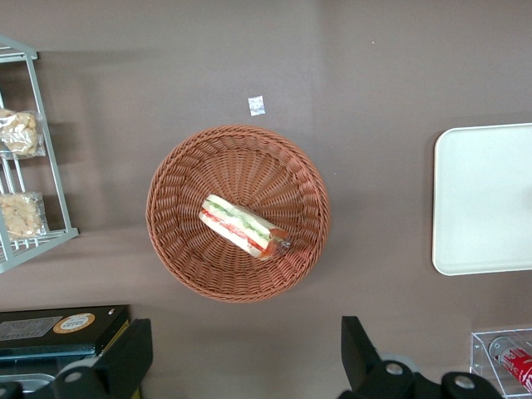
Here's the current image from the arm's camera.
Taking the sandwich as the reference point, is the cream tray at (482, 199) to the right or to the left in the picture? right
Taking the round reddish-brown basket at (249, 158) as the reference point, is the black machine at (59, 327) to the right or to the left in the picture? left
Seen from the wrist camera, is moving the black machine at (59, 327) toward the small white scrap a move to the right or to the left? right
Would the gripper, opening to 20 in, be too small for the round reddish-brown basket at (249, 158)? no
